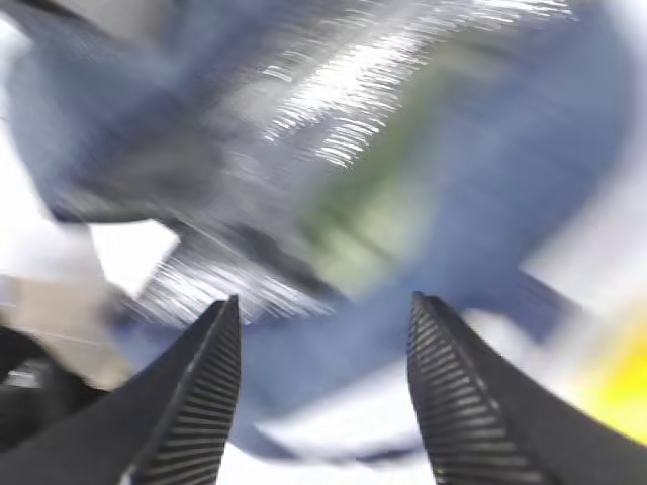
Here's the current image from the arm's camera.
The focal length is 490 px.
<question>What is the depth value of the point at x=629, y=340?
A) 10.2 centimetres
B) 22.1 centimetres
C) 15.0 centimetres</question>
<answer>B)</answer>
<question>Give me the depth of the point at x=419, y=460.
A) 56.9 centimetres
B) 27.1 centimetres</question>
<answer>B)</answer>
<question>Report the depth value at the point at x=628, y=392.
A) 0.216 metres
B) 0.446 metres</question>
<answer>A)</answer>
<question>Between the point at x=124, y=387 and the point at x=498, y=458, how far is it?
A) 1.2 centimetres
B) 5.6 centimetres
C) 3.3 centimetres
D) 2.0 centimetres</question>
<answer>B)</answer>
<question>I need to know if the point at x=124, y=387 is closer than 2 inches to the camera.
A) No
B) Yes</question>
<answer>A)</answer>
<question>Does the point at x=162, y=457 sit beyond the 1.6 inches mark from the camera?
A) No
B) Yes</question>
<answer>B)</answer>
